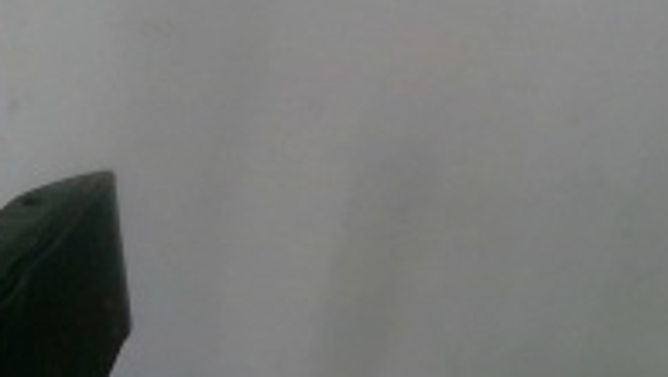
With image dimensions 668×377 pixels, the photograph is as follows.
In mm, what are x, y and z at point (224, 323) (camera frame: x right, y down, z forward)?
(-33, 41, 228)

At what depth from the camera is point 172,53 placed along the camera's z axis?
211 mm

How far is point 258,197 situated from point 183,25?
53 mm

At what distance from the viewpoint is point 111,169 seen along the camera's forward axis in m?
0.220

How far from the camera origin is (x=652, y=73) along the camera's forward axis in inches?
7.92

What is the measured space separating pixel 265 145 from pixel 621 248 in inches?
4.20

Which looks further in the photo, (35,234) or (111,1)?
(111,1)

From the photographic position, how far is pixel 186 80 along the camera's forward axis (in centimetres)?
21.3

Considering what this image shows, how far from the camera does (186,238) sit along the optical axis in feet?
0.733

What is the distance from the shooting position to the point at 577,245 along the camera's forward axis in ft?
0.701

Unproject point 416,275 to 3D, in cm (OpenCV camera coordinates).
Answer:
(2.4, 2.6, 22.0)

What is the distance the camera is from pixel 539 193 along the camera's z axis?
8.32 inches

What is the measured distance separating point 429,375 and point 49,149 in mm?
132

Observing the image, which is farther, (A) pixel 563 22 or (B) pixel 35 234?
(A) pixel 563 22

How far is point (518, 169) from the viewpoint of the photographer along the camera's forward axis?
0.690 ft

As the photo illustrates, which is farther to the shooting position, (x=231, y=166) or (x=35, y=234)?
(x=231, y=166)

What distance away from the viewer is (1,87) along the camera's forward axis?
218 millimetres

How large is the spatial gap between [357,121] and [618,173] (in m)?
0.075

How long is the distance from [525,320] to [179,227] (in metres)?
0.106

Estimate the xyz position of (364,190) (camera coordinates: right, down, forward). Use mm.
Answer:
(9, 0, 215)

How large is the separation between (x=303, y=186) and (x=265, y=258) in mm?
25
